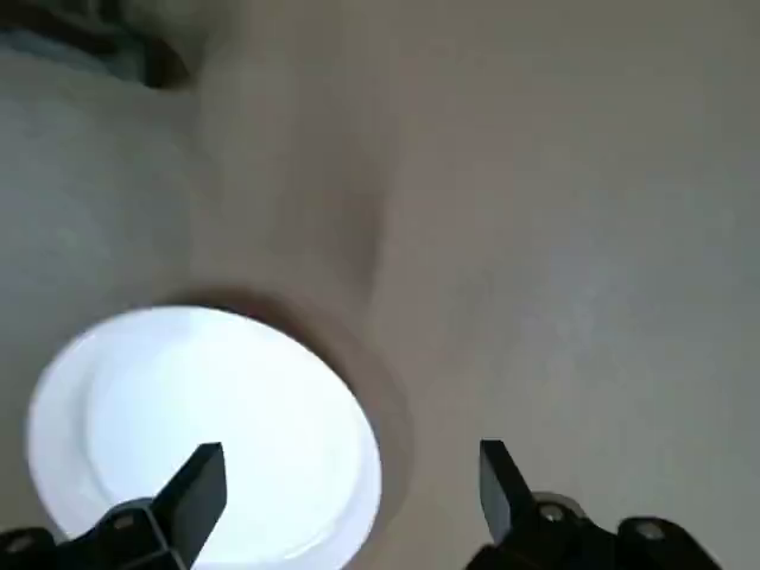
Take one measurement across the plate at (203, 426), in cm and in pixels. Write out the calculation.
Physical size ≈ 18.7 cm
Edge pixels: (27, 438), (374, 438)
Size in pixels = 374 - 27 = 347 px
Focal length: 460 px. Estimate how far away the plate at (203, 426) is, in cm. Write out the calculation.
Distance = focal length × physical size / size in pixels = 460 × 18.7 / 347 = 24.8 cm
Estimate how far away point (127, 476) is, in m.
0.264
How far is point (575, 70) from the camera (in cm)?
19.6
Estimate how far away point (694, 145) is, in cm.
20.3
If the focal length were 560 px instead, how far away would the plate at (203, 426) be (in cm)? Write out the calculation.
Distance = focal length × physical size / size in pixels = 560 × 18.7 / 347 = 30.2 cm
